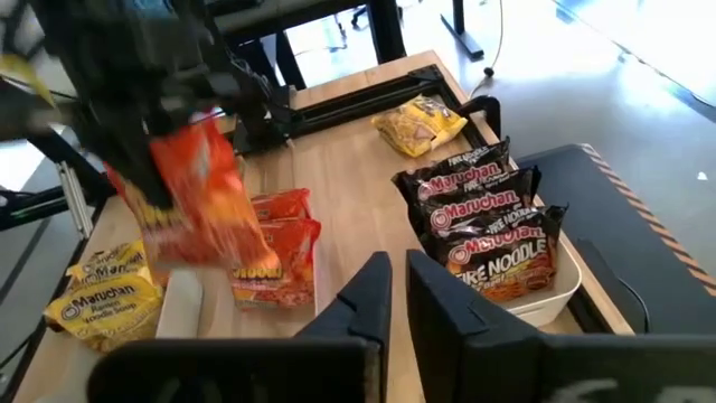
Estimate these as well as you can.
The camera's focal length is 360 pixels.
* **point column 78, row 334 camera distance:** 44.8 centimetres
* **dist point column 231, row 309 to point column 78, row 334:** 18.1 centimetres
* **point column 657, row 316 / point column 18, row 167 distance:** 387.6 centimetres
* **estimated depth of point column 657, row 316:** 111.9 centimetres
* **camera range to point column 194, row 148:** 26.4 centimetres
